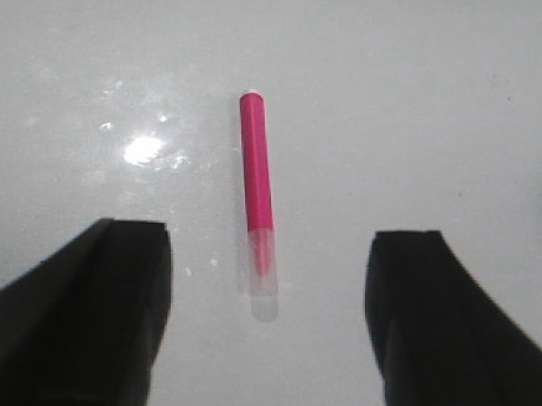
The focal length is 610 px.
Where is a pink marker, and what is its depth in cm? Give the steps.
Location: (251, 104)
Edge pixels: (250, 92), (265, 295)
Span in pixels = sqrt((265 - 250)^2 + (295 - 92)^2) = 204 px
Real span: about 12.6 cm
Depth = focal length * real span / span in pixels = 610 * 12.6 / 204 = 37.7 cm
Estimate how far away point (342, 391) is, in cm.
32.1
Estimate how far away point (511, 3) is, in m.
0.483
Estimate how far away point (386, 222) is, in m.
0.374
